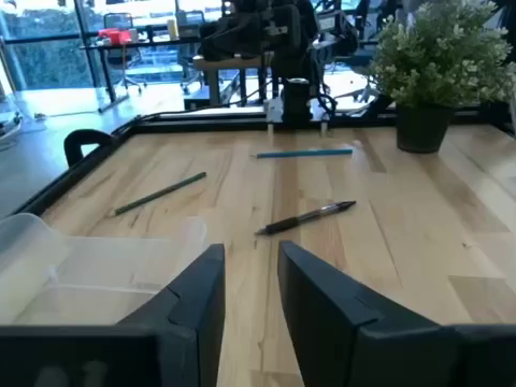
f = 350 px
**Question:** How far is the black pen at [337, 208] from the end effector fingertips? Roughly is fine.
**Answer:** 35 centimetres.

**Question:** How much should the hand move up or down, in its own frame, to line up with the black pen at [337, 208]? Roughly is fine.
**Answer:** Down by 11 centimetres.

